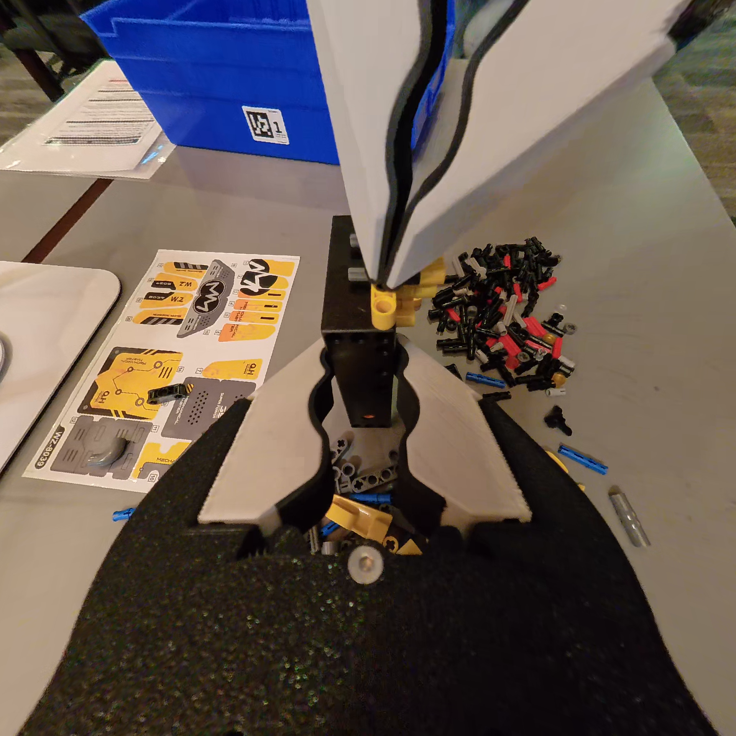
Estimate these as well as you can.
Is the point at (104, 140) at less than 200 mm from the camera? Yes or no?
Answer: No.
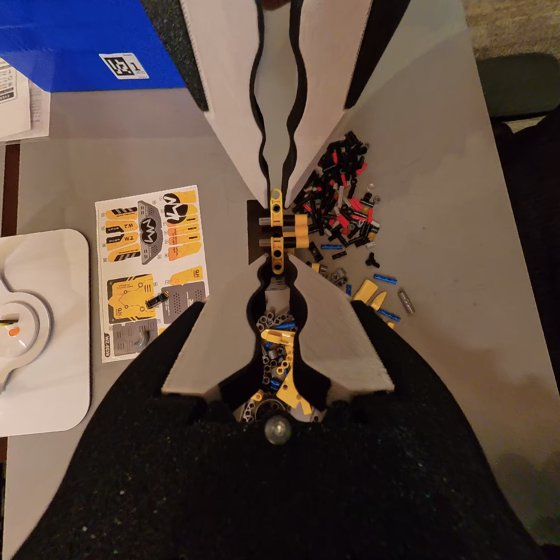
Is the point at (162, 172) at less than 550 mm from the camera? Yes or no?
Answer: Yes.
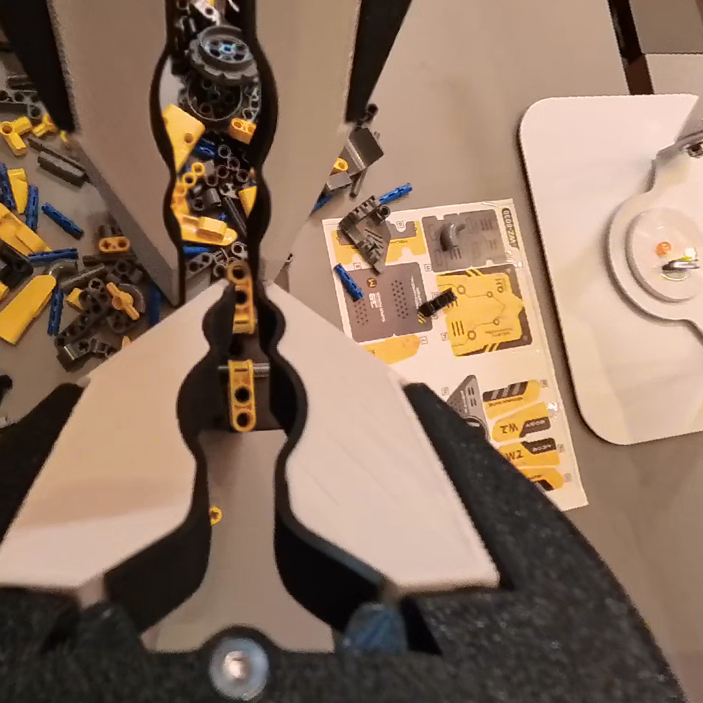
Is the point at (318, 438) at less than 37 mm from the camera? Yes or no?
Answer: No.
